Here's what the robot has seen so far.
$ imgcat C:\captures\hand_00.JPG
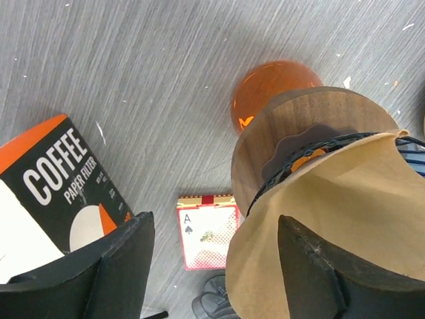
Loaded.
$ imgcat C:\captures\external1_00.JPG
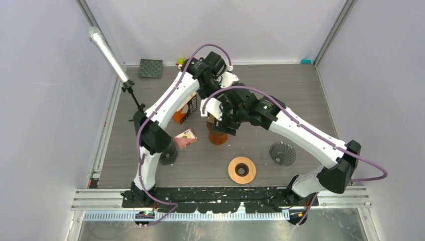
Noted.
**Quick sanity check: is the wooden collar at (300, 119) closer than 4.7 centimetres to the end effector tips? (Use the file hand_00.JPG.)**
No

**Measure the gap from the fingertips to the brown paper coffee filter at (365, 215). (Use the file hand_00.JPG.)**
About 7.5 centimetres

